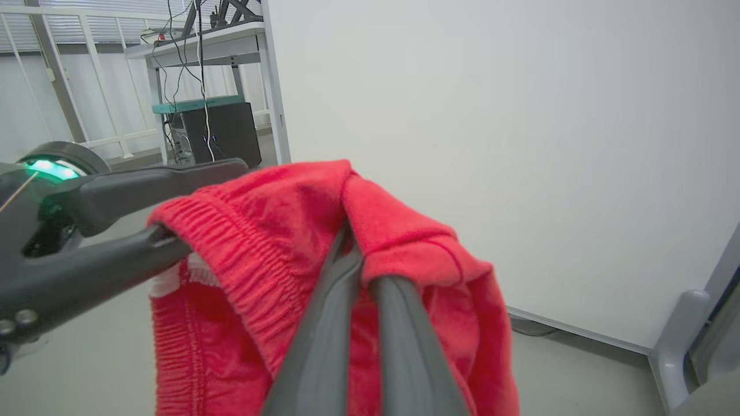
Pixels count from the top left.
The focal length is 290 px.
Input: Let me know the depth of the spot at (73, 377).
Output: 0.644 m.
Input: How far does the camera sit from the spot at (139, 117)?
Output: 2.088 m.
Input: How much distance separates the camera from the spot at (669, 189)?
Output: 0.439 m.
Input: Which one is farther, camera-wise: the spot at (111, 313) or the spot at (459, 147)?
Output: The spot at (111, 313).
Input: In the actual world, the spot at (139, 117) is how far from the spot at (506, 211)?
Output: 2.605 m.
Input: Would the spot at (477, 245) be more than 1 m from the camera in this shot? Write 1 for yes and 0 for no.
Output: 0
